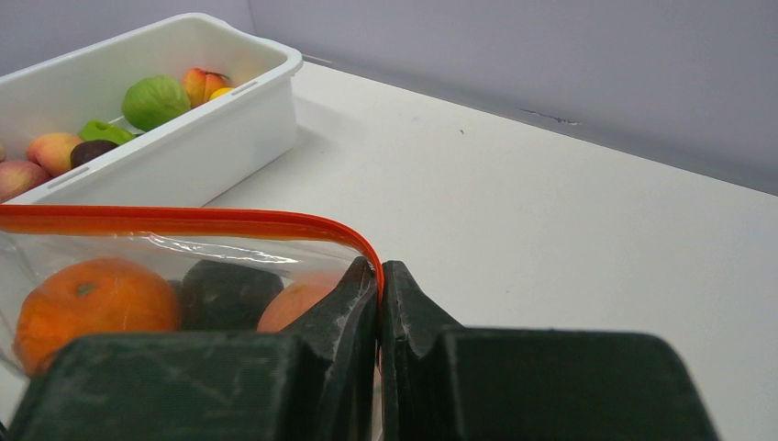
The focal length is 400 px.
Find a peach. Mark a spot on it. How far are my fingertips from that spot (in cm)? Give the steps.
Where the fingertips would meet: at (379, 267), depth ≈ 14.9 cm
Peach: at (50, 149), depth ≈ 54.0 cm
Forward = object depth - fingertip depth = 54.0 - 14.9 = 39.1 cm
Right of the fingertips ≈ -46.1 cm
Down from the fingertips ≈ -11.4 cm
Total distance = sqrt(forward^2 + right^2 + down^2) = sqrt(39.1^2 + (-46.1)^2 + (-11.4)^2) = 61.5 cm
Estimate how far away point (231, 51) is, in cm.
63.4
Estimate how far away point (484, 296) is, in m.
0.435
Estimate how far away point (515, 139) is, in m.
0.619
